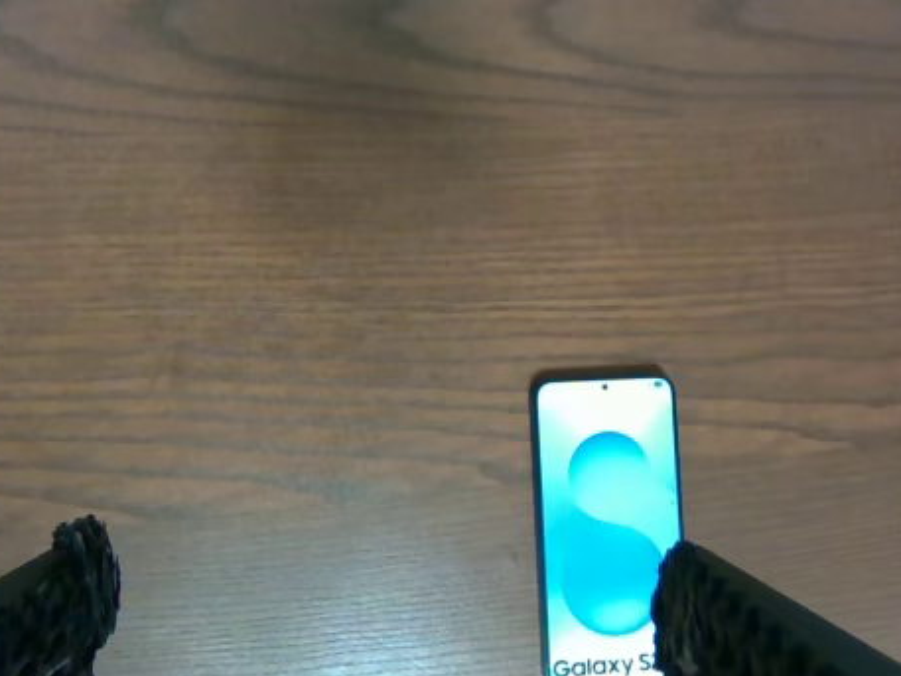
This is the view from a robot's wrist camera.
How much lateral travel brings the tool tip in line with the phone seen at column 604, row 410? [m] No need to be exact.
0.11 meters to the right.

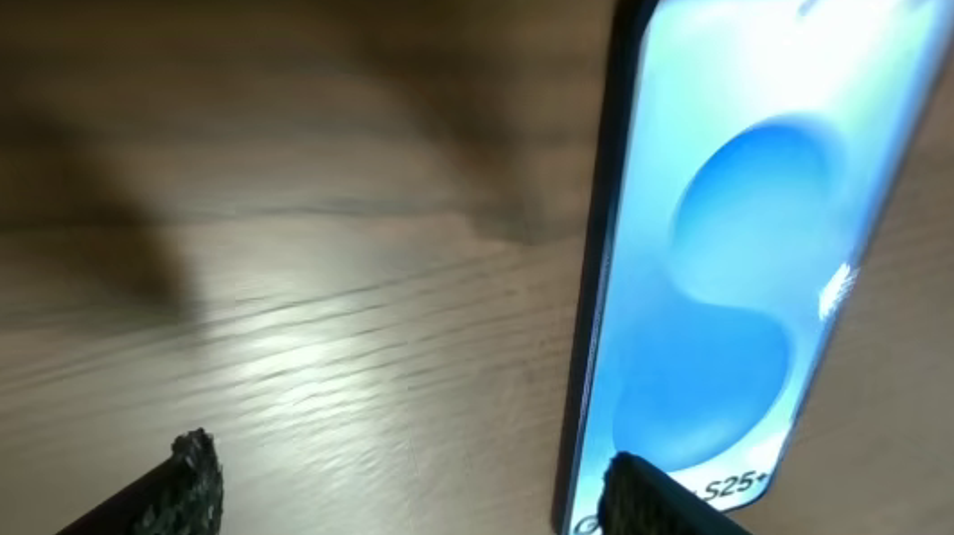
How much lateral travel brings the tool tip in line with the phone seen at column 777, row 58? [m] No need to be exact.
0.07 meters to the right.

